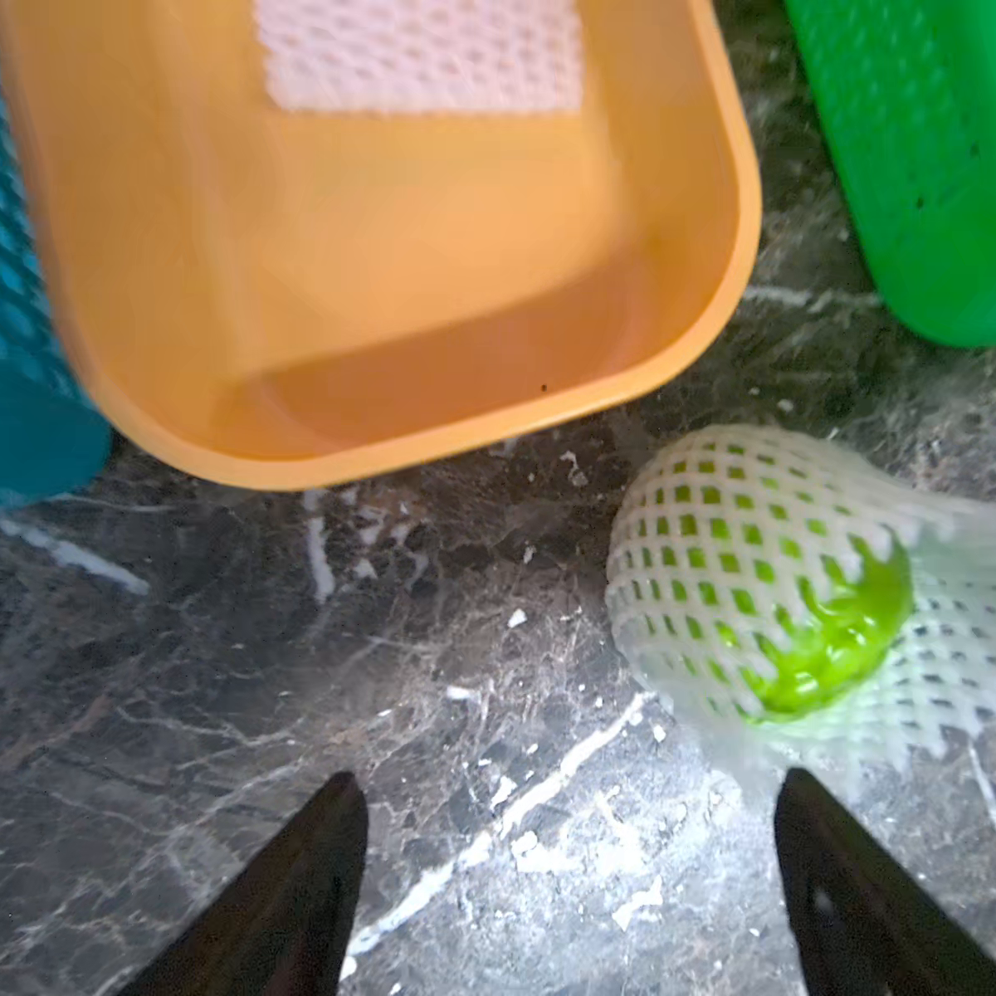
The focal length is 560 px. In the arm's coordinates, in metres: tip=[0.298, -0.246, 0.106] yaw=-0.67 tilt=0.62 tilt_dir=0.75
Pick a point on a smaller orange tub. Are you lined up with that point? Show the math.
Smaller orange tub: at (738, 257)
Going straight down, the gripper lands at: (537, 688)
Error right in the picture: about 0.043 m
Error up in the picture: about 0.105 m
Picture right, in the arm's axes = (cos(yaw), sin(yaw)) = (cos(-0.67), sin(-0.67)) = (0.784, -0.621)
Picture up, in the arm's axes = (-sin(yaw), cos(yaw)) = (0.621, 0.784)
Move = error right * picture right + error up * picture up = 0.043 * (0.784, -0.621) + 0.105 * (0.621, 0.784) = (0.099, 0.056) m
Goal = tip + move = (0.298, -0.246) + (0.099, 0.056) = (0.397, -0.190) m
Length of the move = sqrt(0.099^2 + 0.056^2) = 0.114 m
Lined up (within 0.02 m)? 0.114 >= 0.02, so no
